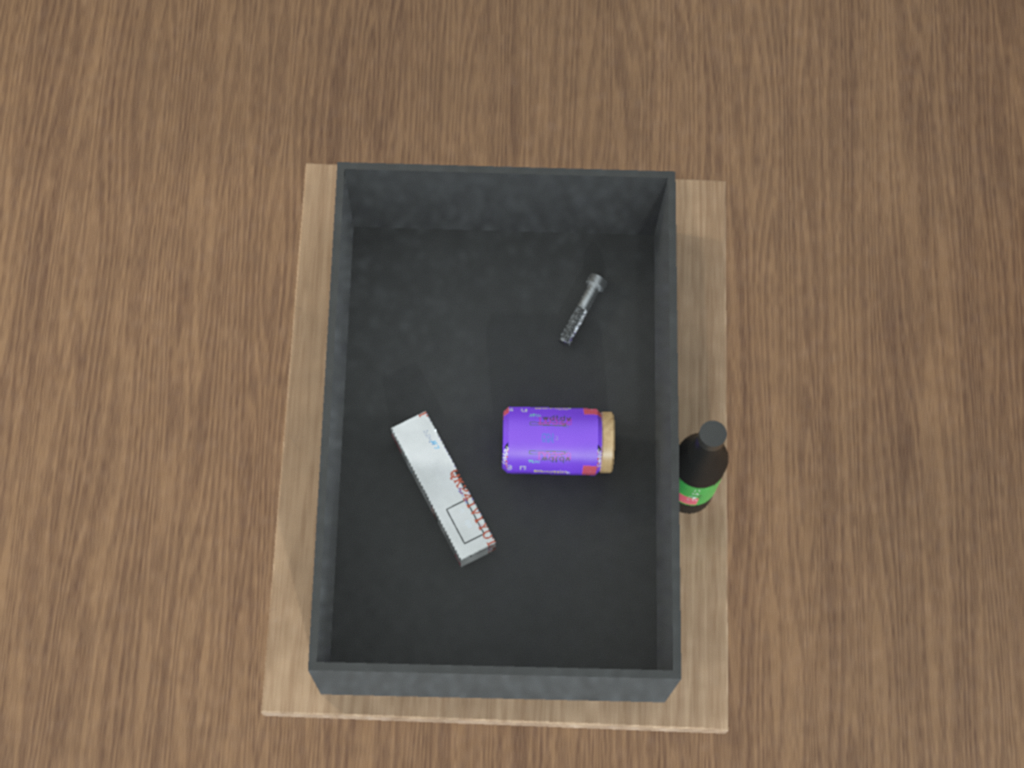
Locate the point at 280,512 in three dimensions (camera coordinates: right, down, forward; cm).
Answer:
(-27.8, 15.4, 207.9)

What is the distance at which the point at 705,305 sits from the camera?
7.145ft

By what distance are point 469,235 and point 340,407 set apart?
0.293m

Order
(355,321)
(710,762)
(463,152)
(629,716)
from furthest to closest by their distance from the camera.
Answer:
(463,152), (710,762), (355,321), (629,716)

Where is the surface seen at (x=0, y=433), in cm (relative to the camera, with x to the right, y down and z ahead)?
(-82.9, 8.0, 280.6)

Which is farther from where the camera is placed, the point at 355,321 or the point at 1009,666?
the point at 1009,666

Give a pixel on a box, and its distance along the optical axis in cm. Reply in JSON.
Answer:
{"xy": [443, 489], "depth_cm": 205.1}

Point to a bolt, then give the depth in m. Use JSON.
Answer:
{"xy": [582, 307], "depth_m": 2.149}

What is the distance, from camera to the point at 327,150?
9.785ft

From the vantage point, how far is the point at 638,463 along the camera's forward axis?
210.6 cm

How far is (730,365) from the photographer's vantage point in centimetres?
287.2

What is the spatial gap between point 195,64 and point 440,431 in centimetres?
120.0

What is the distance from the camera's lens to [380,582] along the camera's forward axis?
2052mm

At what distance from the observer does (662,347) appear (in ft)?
6.764

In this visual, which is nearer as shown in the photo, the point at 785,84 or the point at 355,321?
the point at 355,321

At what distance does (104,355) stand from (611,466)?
3.728 feet

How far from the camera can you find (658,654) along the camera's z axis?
2016 mm

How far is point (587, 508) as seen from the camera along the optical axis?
2.086 m

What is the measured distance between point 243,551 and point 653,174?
105.5cm
